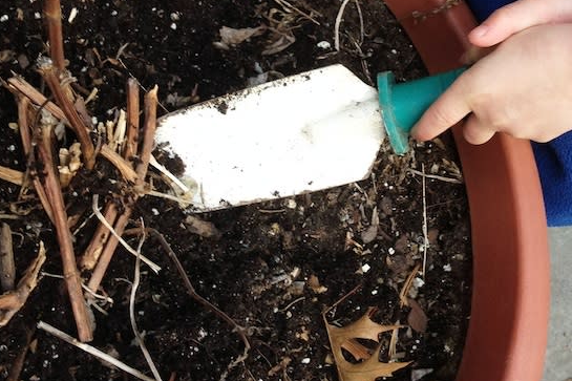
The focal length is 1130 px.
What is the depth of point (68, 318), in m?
0.664
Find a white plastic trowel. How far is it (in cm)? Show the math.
Position in the image: (291, 135)
Opposite edges: (161, 163), (461, 72)
Apparent span = √((461 − 161)² + (163 − 72)²) = 313 px
True span ≈ 19.7 cm
Depth = focal length × true span ÷ apparent span = 1130 × 19.7 ÷ 313 = 71.1 cm
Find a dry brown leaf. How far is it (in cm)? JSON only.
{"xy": [362, 369], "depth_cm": 69.9}
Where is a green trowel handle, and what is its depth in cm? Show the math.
Position in the image: (408, 103)
Opposite edges: (385, 127), (464, 67)
Apparent span = √((464 − 385)² + (127 − 67)²) = 99 px
True span ≈ 6.1 cm
Depth = focal length × true span ÷ apparent span = 1130 × 6.1 ÷ 99 = 69.6 cm
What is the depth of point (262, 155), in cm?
71.5
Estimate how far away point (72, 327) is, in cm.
66.5
